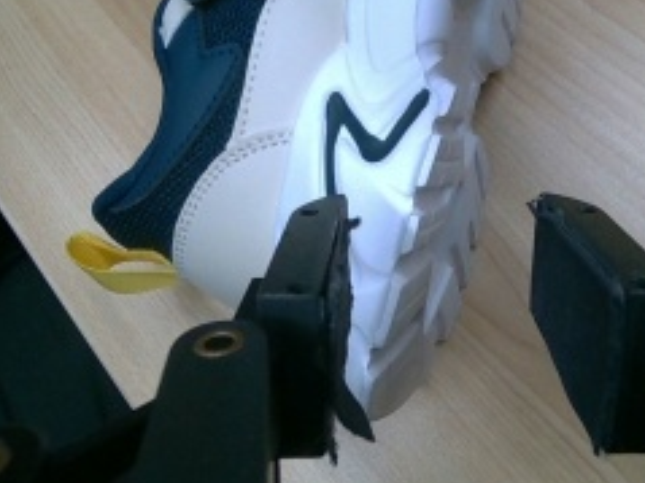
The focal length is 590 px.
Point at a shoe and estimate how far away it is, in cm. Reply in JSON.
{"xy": [335, 20], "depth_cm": 14.3}
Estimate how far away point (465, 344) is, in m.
0.191
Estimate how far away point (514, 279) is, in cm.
19.4
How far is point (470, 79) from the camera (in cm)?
17.7
